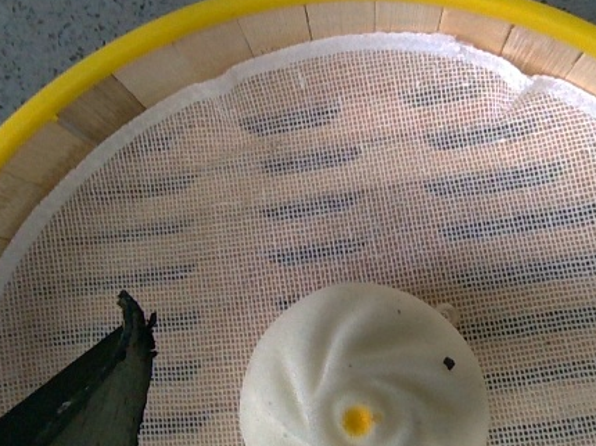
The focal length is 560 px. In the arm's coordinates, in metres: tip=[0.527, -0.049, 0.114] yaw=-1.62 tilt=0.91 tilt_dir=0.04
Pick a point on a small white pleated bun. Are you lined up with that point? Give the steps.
Small white pleated bun: at (359, 428)
Spot straight below the gripper: (373, 349)
Gap right in the picture ≈ -0.003 m
Gap up in the picture ≈ -0.015 m
Picture right, in the arm's axes = (cos(yaw), sin(yaw)) = (cos(-1.62), sin(-1.62)) = (-0.049, -0.999)
Picture up, in the arm's axes = (-sin(yaw), cos(yaw)) = (0.999, -0.049)
Move = gap right × picture right + gap up × picture up = -0.003 × (-0.049, -0.999) + (-0.015) × (0.999, -0.049) = (-0.015, 0.004) m
Goal = tip + move = (0.527, -0.049) + (-0.015, 0.004) = (0.512, -0.045) m
Length of the move = √((-0.015)² + 0.004²) = 0.016 m
Lined up (within 0.02 m)? 0.016 < 0.02, so yes
